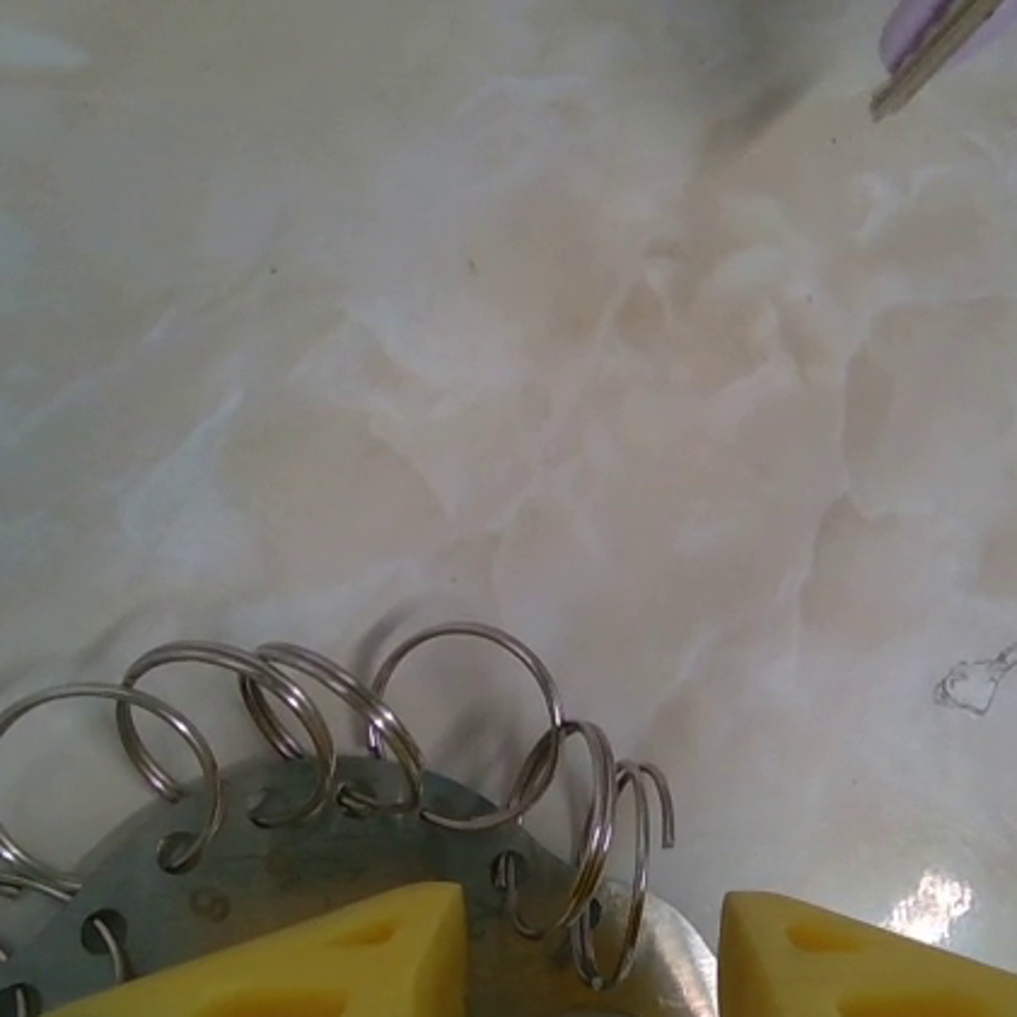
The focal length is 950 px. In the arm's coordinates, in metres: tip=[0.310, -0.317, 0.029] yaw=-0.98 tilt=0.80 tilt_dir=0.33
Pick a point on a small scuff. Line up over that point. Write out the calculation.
Small scuff: at (972, 682)
Going straight down, the gripper lands at: (560, 929)
Offset right in the picture ≈ 0.056 m
Offset up in the picture ≈ 0.031 m
Picture right, in the arm's axes = (cos(yaw), sin(yaw)) = (cos(-0.98), sin(-0.98)) = (0.557, -0.830)
Picture up, in the arm's axes = (-sin(yaw), cos(yaw)) = (0.830, 0.557)
Move = offset right · picture right + offset up · picture up = 0.056 · (0.557, -0.830) + 0.031 · (0.830, 0.557) = (0.057, -0.029) m
Target = tip + move = (0.310, -0.317) + (0.057, -0.029) = (0.367, -0.346) m
Length of the move = √(0.057² + (-0.029)²) = 0.064 m
Lined up before the move (within 0.02 m)? 0.064 ≥ 0.02, so no
